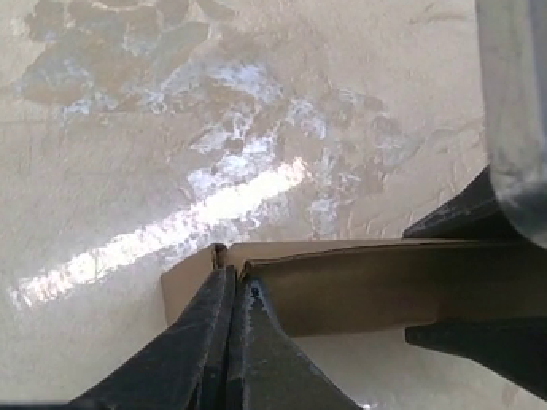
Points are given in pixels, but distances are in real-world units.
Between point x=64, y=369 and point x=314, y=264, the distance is 10.8 centimetres.
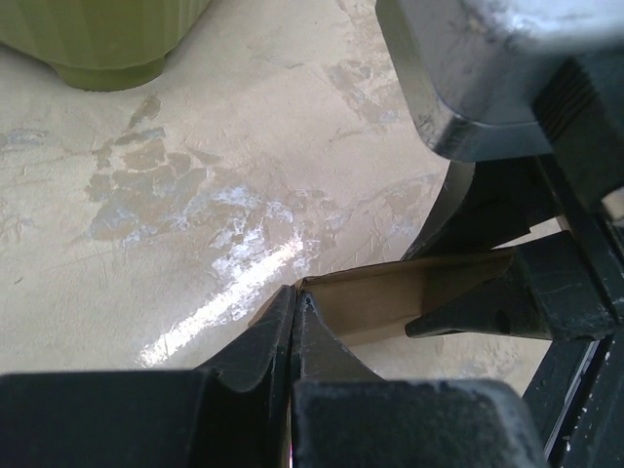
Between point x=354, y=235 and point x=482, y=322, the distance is 15.2 centimetres.
